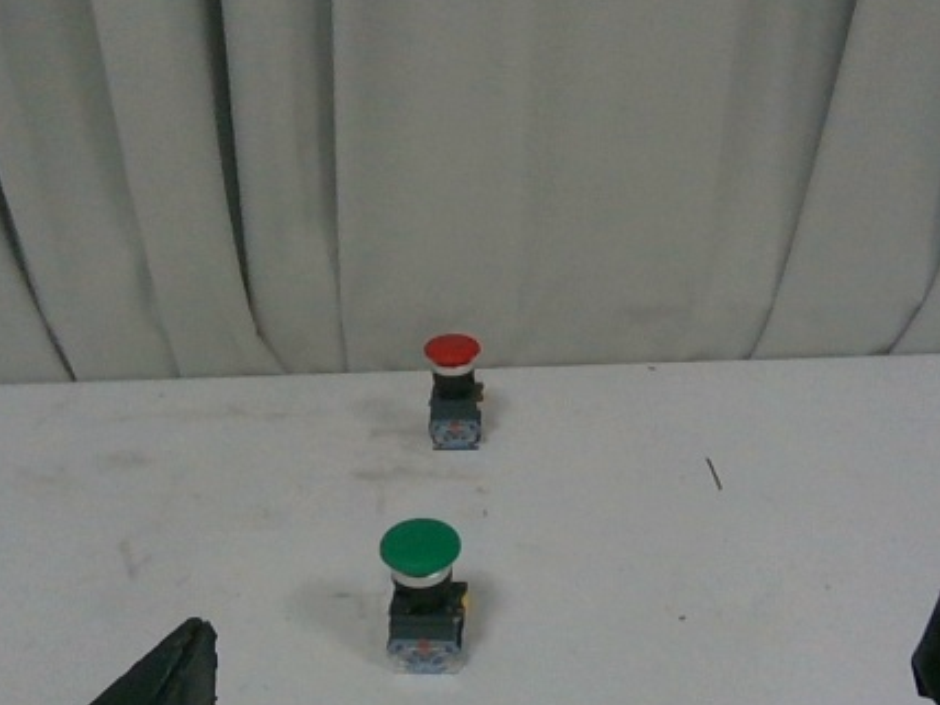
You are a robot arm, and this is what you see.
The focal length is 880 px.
Give your best guess for how wide the green button near (420, 545) is. Measure in cm.
3.6 cm.
Which one is closer to the lens, the green button near (420, 545) or the red-capped button near (451, 350), in this image?
The green button.
What's the spatial distance between the green button near (420, 545) and the red-capped button near (451, 350)? Measure in cm.
20.5 cm.
